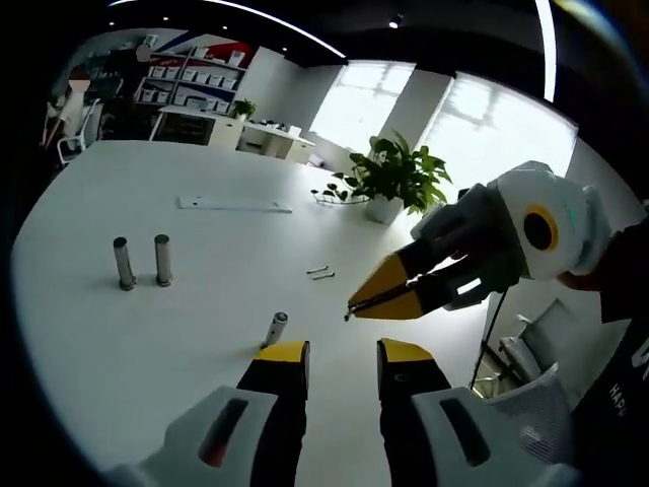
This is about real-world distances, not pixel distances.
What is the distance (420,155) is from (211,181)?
2.354ft

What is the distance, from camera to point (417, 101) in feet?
7.458

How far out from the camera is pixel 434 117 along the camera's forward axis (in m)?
2.177

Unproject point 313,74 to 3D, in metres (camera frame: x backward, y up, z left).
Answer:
(-3.867, 4.107, 0.582)

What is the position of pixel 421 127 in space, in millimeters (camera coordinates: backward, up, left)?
(-2292, 1533, -1061)

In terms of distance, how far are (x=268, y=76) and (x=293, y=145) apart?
293.9 centimetres

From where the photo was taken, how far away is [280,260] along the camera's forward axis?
1.202 feet

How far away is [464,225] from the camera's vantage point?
127mm

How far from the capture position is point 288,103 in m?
4.465

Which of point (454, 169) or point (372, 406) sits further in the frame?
point (454, 169)

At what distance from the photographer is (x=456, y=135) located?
205.1 cm

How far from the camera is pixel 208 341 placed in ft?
0.604

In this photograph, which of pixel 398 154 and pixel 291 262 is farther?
pixel 398 154

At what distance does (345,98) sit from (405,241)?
3730mm

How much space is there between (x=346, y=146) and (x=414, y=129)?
4.215ft

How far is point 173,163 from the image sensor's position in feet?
1.579

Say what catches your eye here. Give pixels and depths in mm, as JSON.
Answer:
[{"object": "potted plant", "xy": [391, 178], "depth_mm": 728}]

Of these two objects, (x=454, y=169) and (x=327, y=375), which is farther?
(x=454, y=169)
